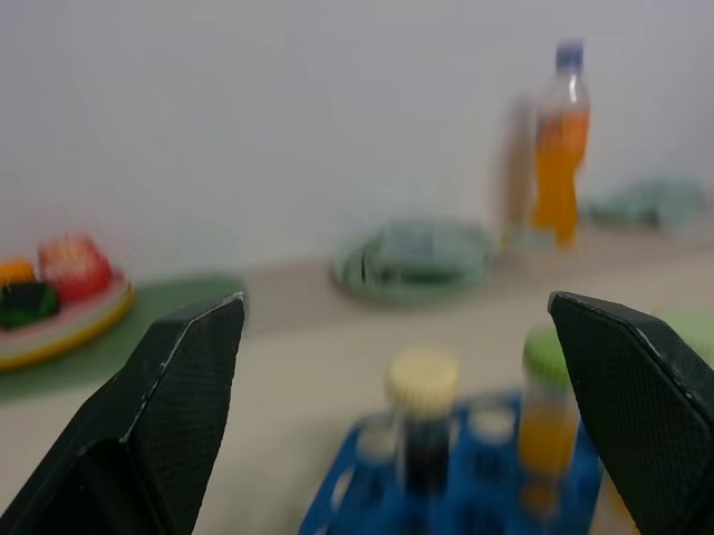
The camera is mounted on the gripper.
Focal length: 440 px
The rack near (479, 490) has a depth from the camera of 21.4 cm.
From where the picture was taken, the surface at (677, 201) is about 66.0 cm away.
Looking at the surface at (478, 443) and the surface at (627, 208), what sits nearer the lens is the surface at (478, 443).
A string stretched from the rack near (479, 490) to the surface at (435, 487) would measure 2.1 cm.
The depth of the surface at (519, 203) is 65.8 cm.
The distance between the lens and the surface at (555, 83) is 54.2 cm.
